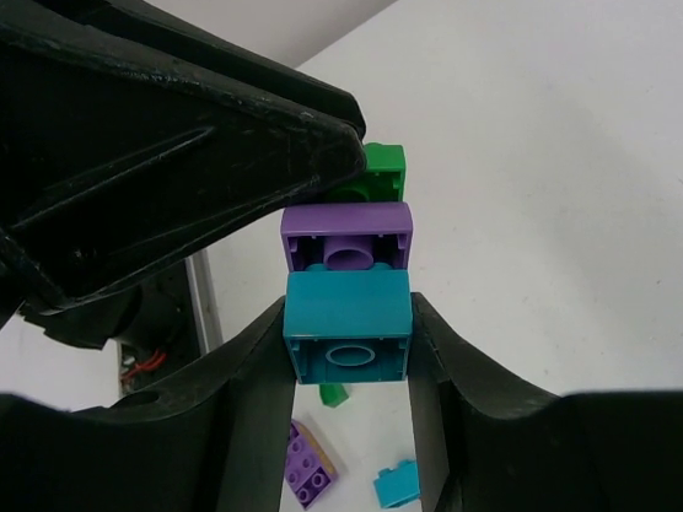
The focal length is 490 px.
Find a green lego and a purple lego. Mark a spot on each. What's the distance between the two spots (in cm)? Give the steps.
Green lego: at (381, 183), depth ≈ 13.3 cm
Purple lego: at (348, 237), depth ≈ 13.0 cm
Gap across the image ≈ 1.7 cm
Depth gap = 13.3 - 13.0 = 0.3 cm
Straight-line distance = √(gap across the image² + depth gap²) = √(1.7² + 0.3²) = 1.7 cm
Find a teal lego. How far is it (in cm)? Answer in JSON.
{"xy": [348, 318], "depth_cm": 12.4}
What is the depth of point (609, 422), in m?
0.033
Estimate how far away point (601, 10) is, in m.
0.465
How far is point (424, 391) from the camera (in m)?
0.095
